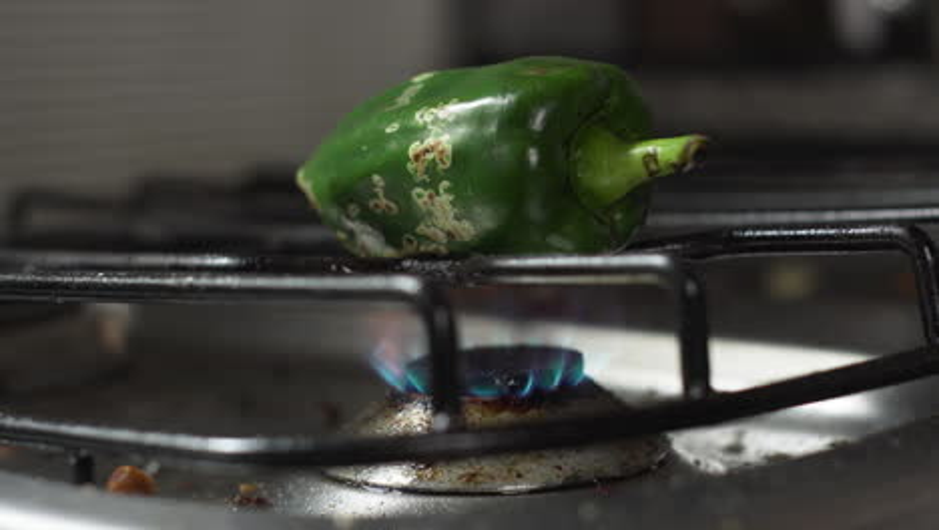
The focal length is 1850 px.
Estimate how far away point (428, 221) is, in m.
0.601
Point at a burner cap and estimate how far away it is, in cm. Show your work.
Pixel: (504, 464)
Edges: (328, 472), (665, 444)
Size in pixels = sqrt((665 - 328)^2 + (472 - 444)^2) = 338 px
Actual size: about 10.3 cm
Distance from the camera = focal length * actual size / size in pixels = 1850 * 10.3 / 338 = 56.4 cm
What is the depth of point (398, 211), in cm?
60.6
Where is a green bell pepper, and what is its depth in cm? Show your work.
Pixel: (494, 163)
Edges: (297, 179), (703, 139)
Size in pixels = sqrt((703 - 297)^2 + (179 - 139)^2) = 408 px
Actual size: about 13.1 cm
Distance from the camera = focal length * actual size / size in pixels = 1850 * 13.1 / 408 = 59.4 cm
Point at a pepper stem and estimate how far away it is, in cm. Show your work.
Pixel: (627, 163)
Edges: (576, 173), (705, 147)
Size in pixels = sqrt((705 - 576)^2 + (173 - 147)^2) = 132 px
Actual size: about 4.1 cm
Distance from the camera = focal length * actual size / size in pixels = 1850 * 4.1 / 132 = 57.5 cm
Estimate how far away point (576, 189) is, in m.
0.592
